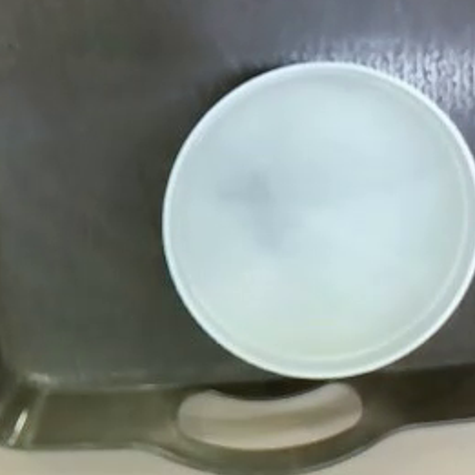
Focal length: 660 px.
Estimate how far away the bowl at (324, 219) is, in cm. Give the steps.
Real size ≈ 13.3 cm
Edges: (323, 62), (323, 379)
Apparent size = 379 - 62 = 317 px
Distance = focal length · real size / apparent size = 660 · 13.3 / 317 = 27.7 cm
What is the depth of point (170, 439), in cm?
29.3
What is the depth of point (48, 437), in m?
0.292
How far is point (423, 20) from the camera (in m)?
0.241
